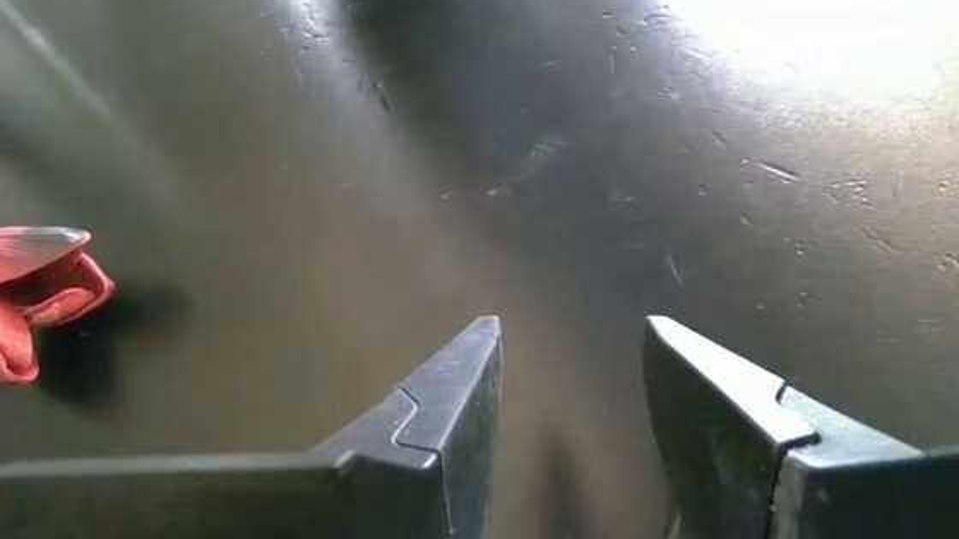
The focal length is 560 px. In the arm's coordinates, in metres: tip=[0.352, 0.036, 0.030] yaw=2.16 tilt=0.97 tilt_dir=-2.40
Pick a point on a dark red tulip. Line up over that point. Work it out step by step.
Dark red tulip: at (43, 284)
Going straight down, the gripper lands at: (608, 401)
Offset right in the picture: about -0.169 m
Offset up in the picture: about 0.040 m
Picture right, in the arm's axes = (cos(yaw), sin(yaw)) = (cos(2.16), sin(2.16)) = (-0.556, 0.831)
Picture up, in the arm's axes = (-sin(yaw), cos(yaw)) = (-0.831, -0.556)
Move = offset right * picture right + offset up * picture up = -0.169 * (-0.556, 0.831) + 0.040 * (-0.831, -0.556) = (0.061, -0.163) m
New position = tip + move = (0.352, 0.036) + (0.061, -0.163) = (0.413, -0.127) m
Length of the move = sqrt(0.061^2 + (-0.163)^2) = 0.174 m
Lined up before moving (within 0.02 m)? 0.174 >= 0.02, so no
